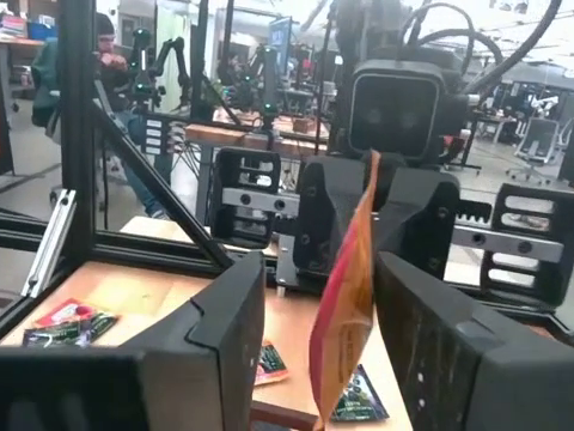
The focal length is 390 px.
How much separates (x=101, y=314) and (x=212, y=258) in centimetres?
17.2

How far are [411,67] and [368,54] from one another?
2.26 inches

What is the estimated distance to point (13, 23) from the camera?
348.0 cm

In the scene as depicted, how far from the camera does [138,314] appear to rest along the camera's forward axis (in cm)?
47.8

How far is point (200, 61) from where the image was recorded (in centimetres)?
202.6

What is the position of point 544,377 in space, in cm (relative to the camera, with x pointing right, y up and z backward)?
(3.2, -2.0, -4.8)

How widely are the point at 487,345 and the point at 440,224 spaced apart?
12.7 cm

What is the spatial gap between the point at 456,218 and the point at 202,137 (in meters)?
1.619

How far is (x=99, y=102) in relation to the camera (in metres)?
0.501

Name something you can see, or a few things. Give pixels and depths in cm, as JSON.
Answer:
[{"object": "sachet", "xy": [344, 281], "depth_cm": 9.7}]

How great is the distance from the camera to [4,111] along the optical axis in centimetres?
289.8

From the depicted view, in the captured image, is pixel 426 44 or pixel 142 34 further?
pixel 142 34

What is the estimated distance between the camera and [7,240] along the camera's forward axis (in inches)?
22.07

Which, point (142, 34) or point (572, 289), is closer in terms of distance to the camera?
point (142, 34)

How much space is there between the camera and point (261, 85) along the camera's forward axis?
2.119m

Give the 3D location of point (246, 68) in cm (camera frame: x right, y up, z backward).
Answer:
(-22.1, 80.4, -211.9)

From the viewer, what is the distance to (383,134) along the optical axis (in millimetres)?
213

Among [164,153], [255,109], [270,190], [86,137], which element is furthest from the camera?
[255,109]
